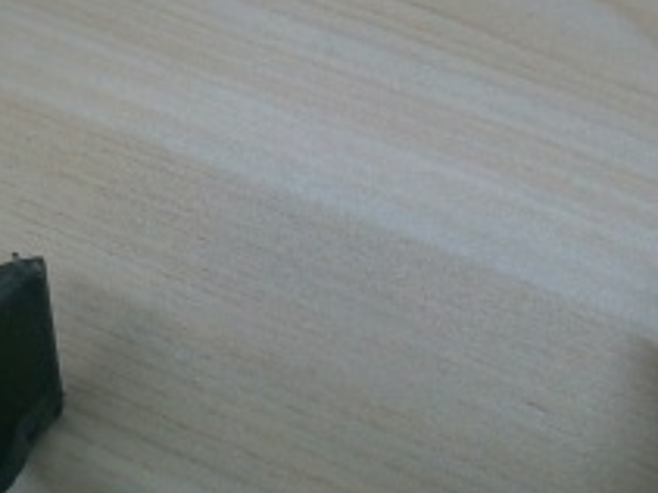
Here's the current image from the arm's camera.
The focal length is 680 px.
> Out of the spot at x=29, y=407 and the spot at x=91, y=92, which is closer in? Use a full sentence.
Comparing the spot at x=29, y=407 with the spot at x=91, y=92, the nearer to the camera is the spot at x=29, y=407.
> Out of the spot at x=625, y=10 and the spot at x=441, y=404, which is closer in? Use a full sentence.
Comparing the spot at x=625, y=10 with the spot at x=441, y=404, the nearer to the camera is the spot at x=441, y=404.
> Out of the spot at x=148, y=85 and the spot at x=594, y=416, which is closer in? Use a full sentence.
Comparing the spot at x=148, y=85 with the spot at x=594, y=416, the nearer to the camera is the spot at x=594, y=416.
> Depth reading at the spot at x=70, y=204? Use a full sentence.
From where the picture was taken, the spot at x=70, y=204 is about 11.2 cm away.
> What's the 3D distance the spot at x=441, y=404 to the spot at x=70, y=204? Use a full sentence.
The real-world distance between the spot at x=441, y=404 and the spot at x=70, y=204 is approximately 6.7 cm.
